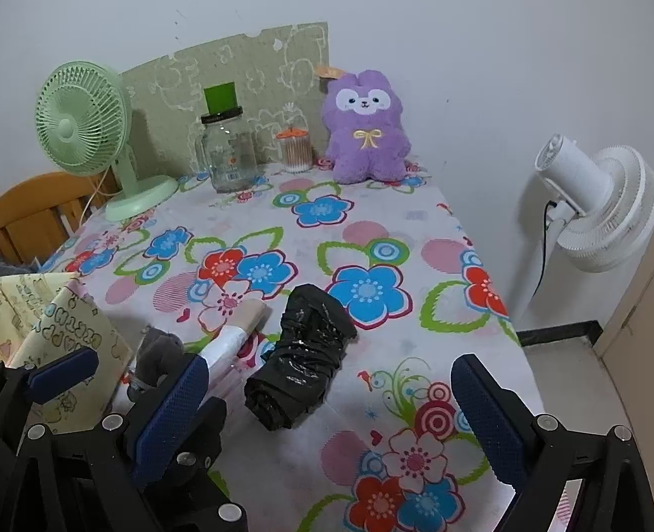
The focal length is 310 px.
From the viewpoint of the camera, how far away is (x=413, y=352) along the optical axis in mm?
222

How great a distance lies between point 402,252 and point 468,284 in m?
0.08

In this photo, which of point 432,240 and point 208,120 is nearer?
point 432,240

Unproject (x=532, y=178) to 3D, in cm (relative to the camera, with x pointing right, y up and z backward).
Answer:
(48.5, 20.9, -59.1)

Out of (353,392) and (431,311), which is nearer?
(353,392)

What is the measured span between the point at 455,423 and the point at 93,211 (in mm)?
940

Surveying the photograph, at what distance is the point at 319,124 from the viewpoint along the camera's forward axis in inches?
22.27

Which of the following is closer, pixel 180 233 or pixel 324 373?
pixel 324 373

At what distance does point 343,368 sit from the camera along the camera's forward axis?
218 millimetres

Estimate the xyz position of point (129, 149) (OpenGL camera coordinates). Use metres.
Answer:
(-0.391, 0.233, -0.489)

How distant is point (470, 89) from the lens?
49.4cm

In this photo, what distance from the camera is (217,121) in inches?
16.95

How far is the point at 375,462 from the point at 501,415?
0.12m

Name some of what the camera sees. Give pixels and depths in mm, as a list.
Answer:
- black roll (302, 362): 193 mm

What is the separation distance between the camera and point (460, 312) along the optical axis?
9.75 inches

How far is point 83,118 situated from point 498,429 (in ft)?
1.89

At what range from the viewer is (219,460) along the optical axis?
0.538 feet

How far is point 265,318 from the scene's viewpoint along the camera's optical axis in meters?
0.26
